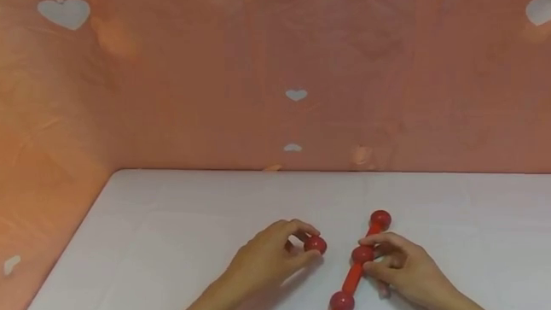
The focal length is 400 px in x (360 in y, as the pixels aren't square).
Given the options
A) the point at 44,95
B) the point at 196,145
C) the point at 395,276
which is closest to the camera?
the point at 395,276

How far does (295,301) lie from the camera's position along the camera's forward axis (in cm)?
58.4

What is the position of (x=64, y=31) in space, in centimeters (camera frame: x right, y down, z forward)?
(-27.1, -17.8, 55.2)

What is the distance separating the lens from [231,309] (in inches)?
18.78

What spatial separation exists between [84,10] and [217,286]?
0.42m

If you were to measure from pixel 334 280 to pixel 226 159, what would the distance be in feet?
1.02

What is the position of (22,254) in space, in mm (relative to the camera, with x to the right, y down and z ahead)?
(-360, 159, 613)

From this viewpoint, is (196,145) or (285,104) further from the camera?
(196,145)

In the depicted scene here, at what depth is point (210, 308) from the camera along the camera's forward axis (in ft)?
1.54

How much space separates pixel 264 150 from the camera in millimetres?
726

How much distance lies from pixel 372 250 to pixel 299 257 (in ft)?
0.43

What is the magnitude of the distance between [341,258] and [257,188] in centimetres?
22.6

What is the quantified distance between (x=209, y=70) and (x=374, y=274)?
398mm

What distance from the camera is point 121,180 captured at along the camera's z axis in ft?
2.63

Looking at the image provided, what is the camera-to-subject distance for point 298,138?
26.83 inches

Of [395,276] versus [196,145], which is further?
[196,145]

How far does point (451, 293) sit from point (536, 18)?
40.9 cm

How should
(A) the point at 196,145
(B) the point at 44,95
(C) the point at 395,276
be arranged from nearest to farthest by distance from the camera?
(C) the point at 395,276 < (B) the point at 44,95 < (A) the point at 196,145

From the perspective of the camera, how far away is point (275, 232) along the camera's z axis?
1.802 feet

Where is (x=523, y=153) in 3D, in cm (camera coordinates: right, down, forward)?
(44.9, -0.3, 69.5)

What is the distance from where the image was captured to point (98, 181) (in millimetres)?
769

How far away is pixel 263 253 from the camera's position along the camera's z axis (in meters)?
0.52
